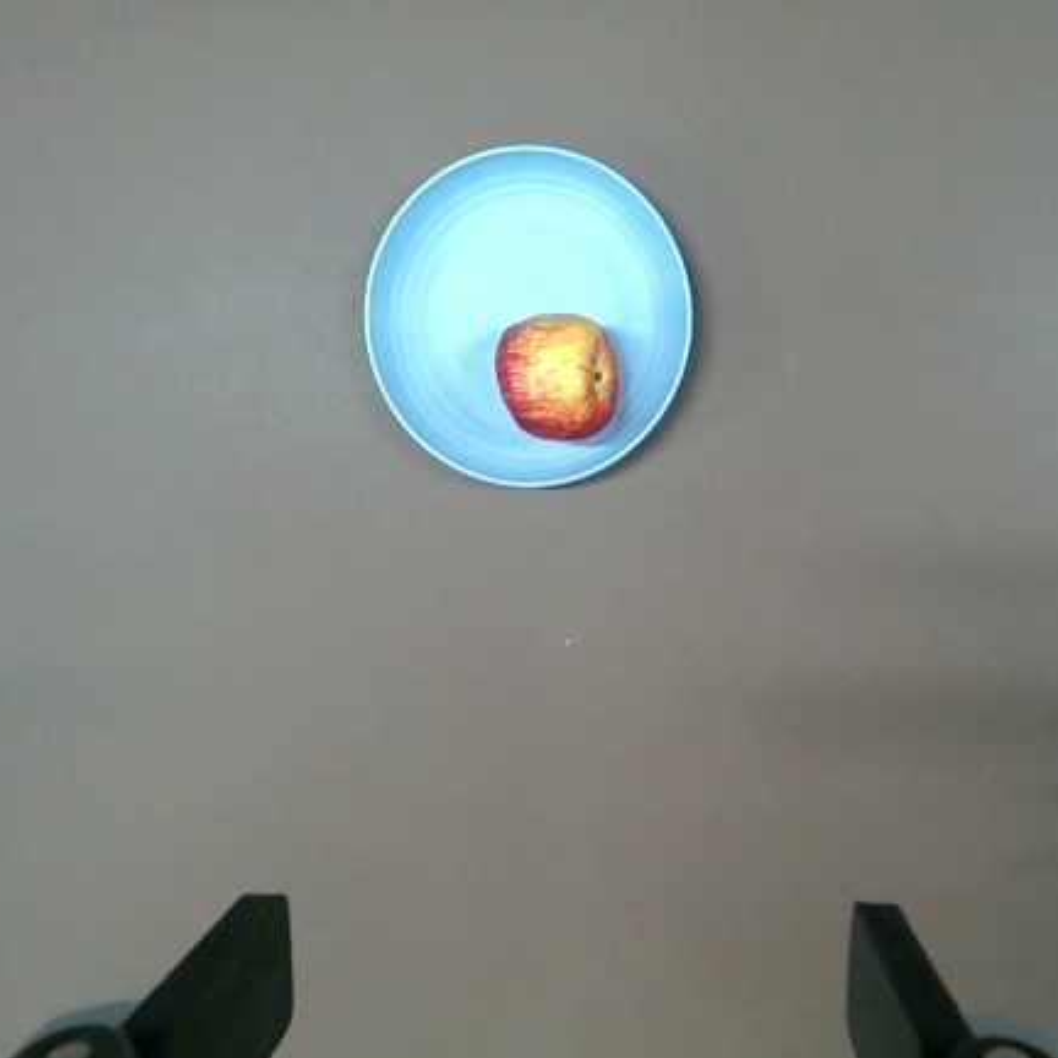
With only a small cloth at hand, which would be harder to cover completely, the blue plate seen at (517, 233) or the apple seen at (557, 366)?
The blue plate

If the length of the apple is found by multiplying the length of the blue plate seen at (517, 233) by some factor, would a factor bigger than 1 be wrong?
Yes

